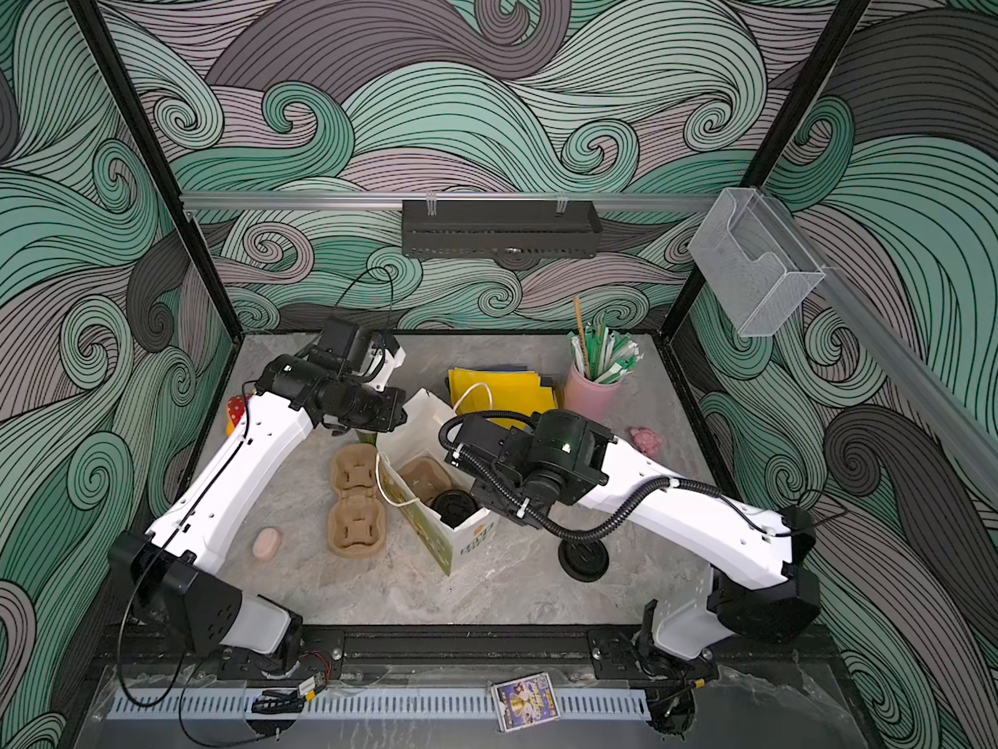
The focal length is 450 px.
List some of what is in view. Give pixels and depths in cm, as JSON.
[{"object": "white slotted cable duct", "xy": [406, 703], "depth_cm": 71.1}, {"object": "small picture card", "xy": [522, 701], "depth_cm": 69.3}, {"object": "pink oval soap", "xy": [266, 542], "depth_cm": 84.8}]
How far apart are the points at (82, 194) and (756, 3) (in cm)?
112.4
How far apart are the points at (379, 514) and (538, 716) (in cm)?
39.7
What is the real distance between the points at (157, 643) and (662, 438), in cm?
105.0
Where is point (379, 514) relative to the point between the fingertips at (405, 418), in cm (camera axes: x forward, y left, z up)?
9.5, 5.5, -19.0
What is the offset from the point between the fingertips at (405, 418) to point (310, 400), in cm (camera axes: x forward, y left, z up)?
-25.1, 9.1, 4.8
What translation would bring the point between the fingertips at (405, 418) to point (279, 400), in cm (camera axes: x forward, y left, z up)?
-25.8, 12.3, 4.8
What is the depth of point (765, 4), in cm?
73.0
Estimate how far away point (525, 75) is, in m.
0.81
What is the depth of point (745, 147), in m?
0.89
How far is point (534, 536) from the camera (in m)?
0.88
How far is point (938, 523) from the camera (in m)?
0.61
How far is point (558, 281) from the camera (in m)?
1.16
